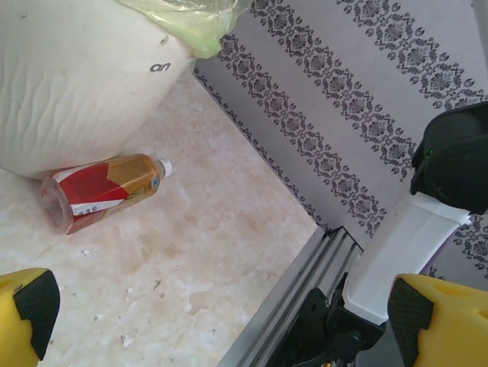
the red-and-brown-labelled bottle @ (79, 196) distance from fingertips: 328 millimeters
